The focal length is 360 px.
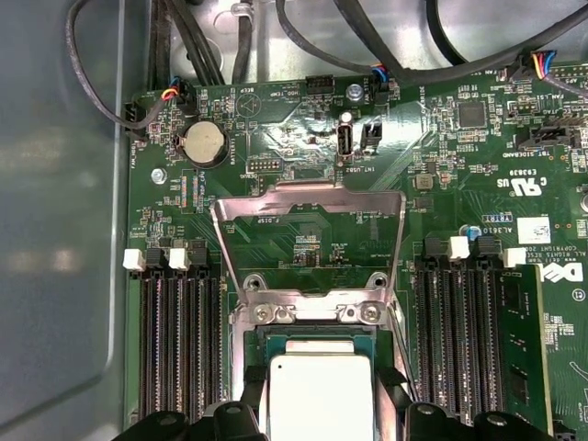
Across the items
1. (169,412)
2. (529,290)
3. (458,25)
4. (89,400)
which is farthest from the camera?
(458,25)

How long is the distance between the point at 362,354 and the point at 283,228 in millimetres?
64

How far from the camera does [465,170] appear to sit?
16.1cm

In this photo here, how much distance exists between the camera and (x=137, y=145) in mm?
179

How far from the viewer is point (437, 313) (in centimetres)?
15.4

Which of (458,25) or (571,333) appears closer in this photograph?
(571,333)

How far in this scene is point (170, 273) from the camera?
162 mm

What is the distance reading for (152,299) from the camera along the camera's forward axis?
16.6cm

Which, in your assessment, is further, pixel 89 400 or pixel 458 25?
pixel 458 25

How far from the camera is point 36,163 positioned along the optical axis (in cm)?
12.6

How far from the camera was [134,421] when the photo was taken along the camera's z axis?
0.164 meters

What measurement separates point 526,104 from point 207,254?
15.6 centimetres

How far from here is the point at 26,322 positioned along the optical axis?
11.9cm

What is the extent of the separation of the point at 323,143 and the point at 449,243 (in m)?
0.070

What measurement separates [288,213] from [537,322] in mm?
104

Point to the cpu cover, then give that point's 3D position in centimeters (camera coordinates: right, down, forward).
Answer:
(368, 203), at (3.3, -1.0, 16.3)

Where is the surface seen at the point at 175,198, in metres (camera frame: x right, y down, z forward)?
(-0.057, -0.013, 0.174)

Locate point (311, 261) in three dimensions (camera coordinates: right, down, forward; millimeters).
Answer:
(8, 16, 164)
